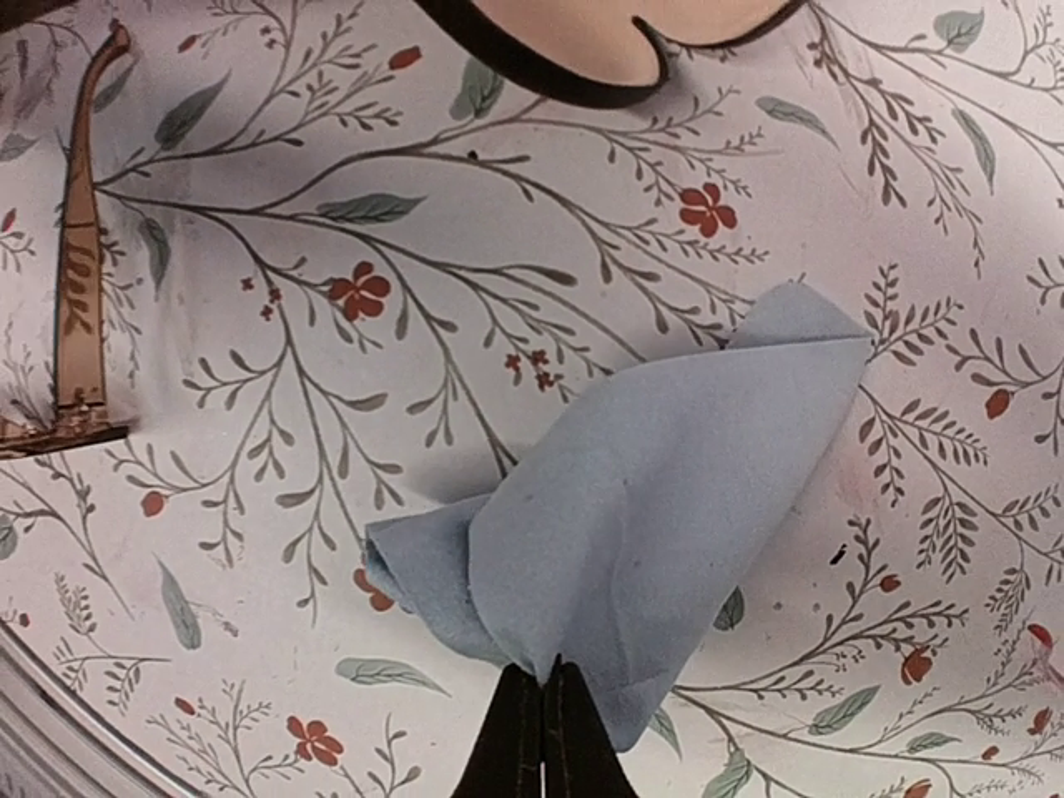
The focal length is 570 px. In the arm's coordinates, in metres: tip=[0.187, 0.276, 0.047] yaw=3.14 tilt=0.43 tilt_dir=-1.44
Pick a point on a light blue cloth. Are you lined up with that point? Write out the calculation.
Light blue cloth: pixel (559, 536)
Going straight down, the gripper lands at: (551, 605)
Gap right in the image ≈ 0.003 m
Gap up in the image ≈ 0.025 m
Image right, in the arm's axes = (cos(yaw), sin(yaw)) = (cos(3.14), sin(3.14)) = (-1.000, 0.002)
Image up, in the arm's axes = (-sin(yaw), cos(yaw)) = (-0.002, -1.000)
Move = gap right × image right + gap up × image up = 0.003 × (-1.000, 0.002) + 0.025 × (-0.002, -1.000) = (-0.003, -0.025) m
Target = tip + move = (0.187, 0.276) + (-0.003, -0.025) = (0.184, 0.251) m
Distance to move = √((-0.003)² + (-0.025)²) = 0.025 m
Lined up (within 0.02 m)? 0.025 ≥ 0.02, so no
